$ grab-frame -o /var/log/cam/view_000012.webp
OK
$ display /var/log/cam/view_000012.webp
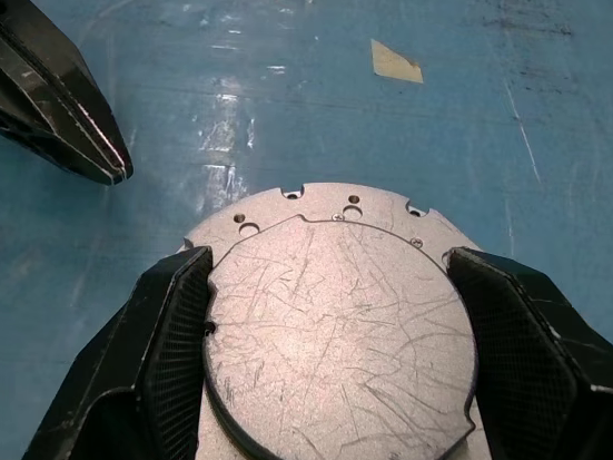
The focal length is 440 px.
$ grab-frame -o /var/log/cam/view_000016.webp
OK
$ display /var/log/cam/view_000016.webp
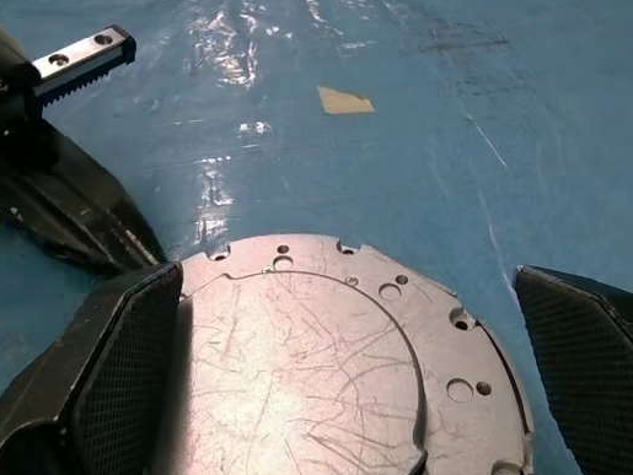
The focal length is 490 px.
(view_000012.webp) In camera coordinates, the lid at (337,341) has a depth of 8.2 cm.
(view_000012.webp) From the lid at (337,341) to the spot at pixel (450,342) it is 2.1 cm.
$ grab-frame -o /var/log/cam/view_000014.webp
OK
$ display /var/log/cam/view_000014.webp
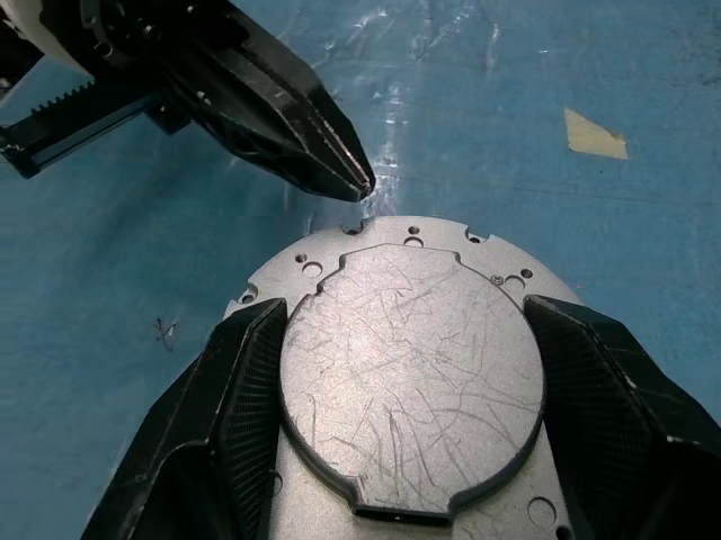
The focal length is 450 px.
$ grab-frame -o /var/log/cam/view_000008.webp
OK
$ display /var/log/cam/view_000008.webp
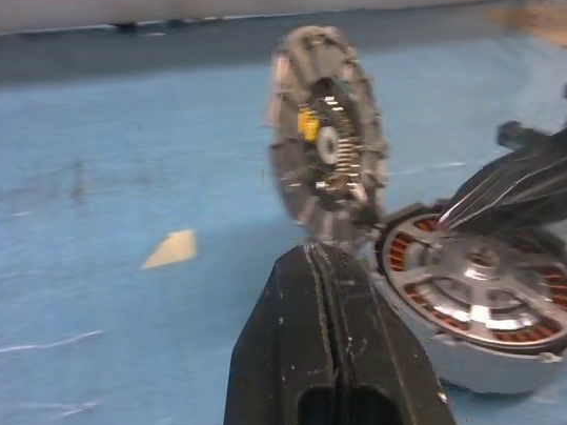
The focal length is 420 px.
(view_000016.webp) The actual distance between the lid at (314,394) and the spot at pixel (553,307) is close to 4.7 cm.
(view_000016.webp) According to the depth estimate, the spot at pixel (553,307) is 9.1 cm from the camera.
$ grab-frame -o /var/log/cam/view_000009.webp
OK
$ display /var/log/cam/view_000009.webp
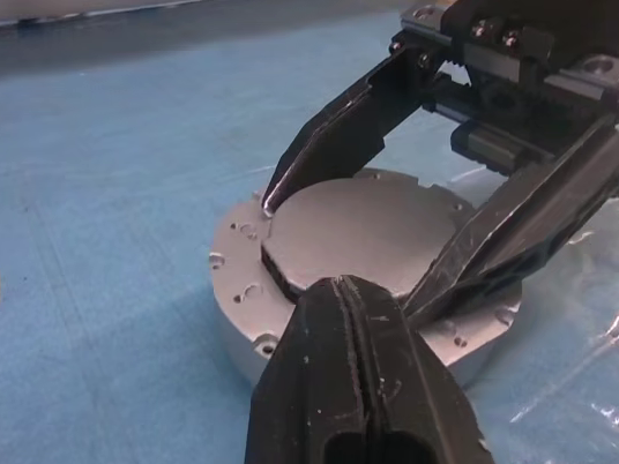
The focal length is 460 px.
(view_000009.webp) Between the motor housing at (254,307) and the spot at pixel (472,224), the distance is 6.0 cm.
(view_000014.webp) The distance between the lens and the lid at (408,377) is 8.4 cm.
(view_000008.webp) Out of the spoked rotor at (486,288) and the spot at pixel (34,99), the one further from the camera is the spot at pixel (34,99).
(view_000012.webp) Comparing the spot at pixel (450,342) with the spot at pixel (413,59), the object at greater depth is the spot at pixel (413,59).
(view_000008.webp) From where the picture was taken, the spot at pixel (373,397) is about 6.0 cm away.
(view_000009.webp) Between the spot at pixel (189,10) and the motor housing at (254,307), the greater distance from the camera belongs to the spot at pixel (189,10).
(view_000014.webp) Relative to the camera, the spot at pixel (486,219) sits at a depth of 16.8 cm.
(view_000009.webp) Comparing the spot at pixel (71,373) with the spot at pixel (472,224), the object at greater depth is the spot at pixel (71,373).
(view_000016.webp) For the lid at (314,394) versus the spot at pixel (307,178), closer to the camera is the lid at (314,394).
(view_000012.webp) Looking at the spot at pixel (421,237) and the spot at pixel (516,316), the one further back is the spot at pixel (421,237).
